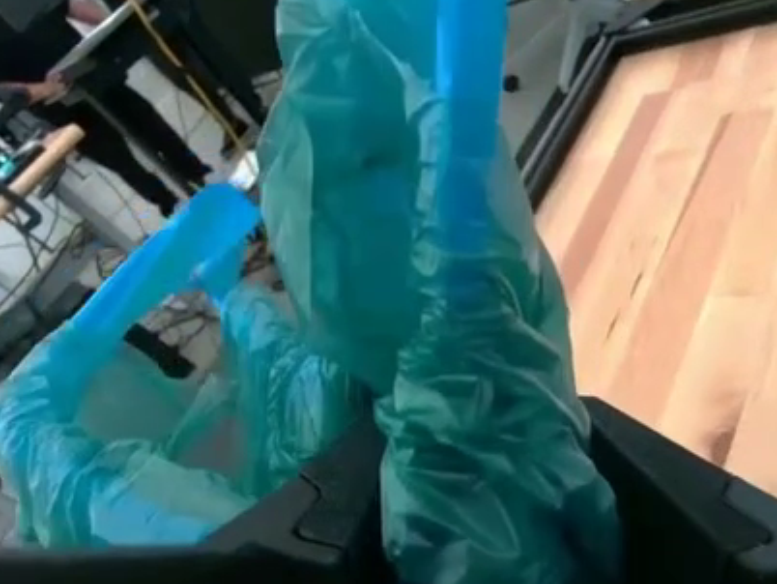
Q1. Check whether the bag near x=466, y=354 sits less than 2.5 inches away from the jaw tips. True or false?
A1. true

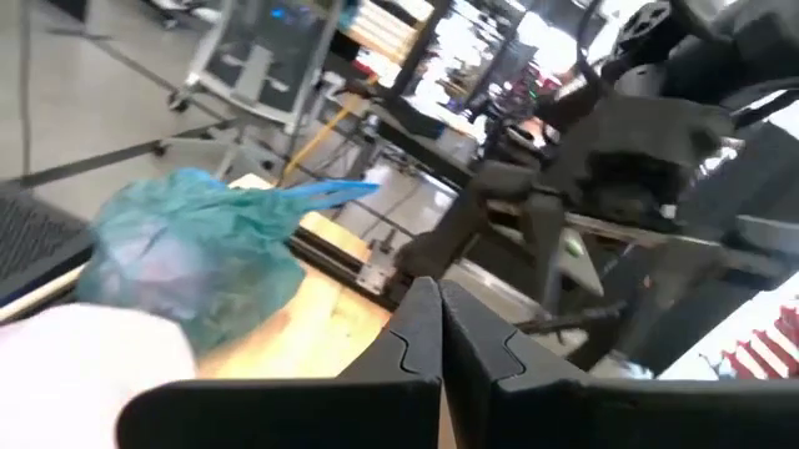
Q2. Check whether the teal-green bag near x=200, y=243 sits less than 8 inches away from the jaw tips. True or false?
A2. false

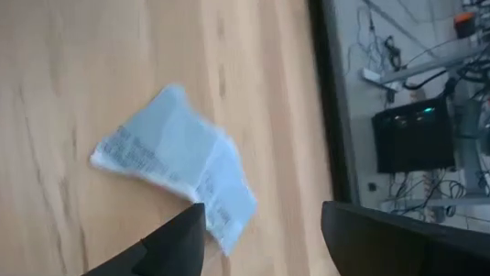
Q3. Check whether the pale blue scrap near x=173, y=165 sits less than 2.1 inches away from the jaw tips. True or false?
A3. false

